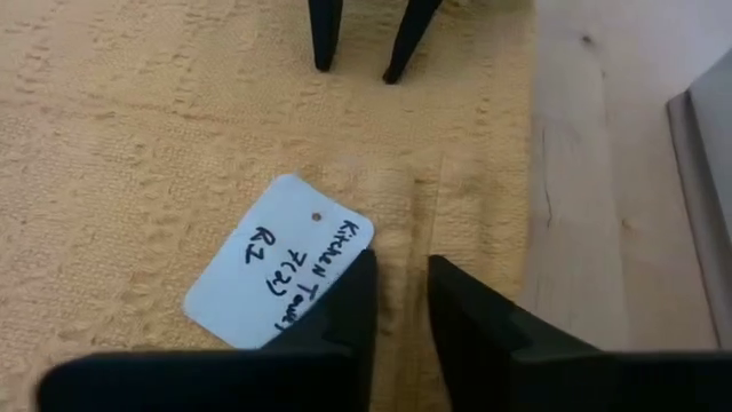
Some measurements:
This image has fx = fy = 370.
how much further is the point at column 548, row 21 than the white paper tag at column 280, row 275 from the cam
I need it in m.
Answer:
Roughly 0.062 m.
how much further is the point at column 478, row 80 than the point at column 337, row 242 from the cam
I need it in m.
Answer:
Roughly 0.034 m.
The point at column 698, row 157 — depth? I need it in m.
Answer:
Roughly 0.130 m.
